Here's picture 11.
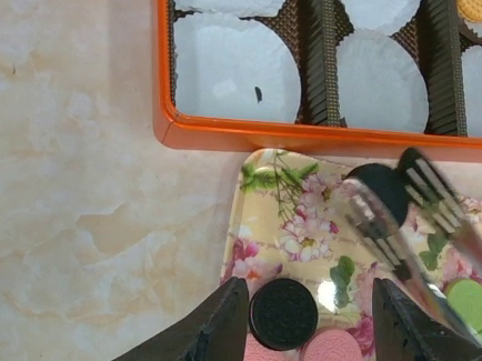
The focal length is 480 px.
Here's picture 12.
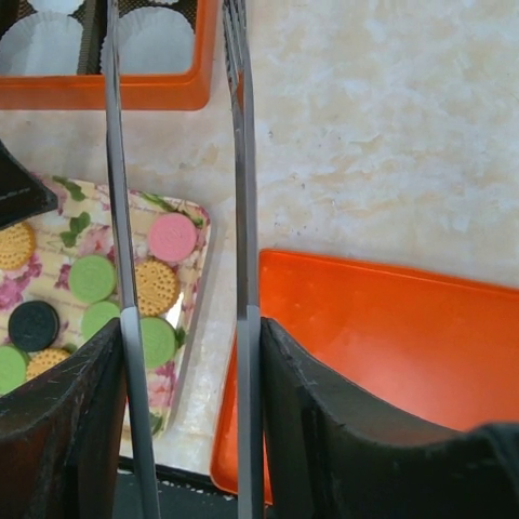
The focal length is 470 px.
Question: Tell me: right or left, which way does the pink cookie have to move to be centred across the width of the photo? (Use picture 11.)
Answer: Left

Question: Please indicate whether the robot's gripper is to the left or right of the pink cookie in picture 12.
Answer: Right

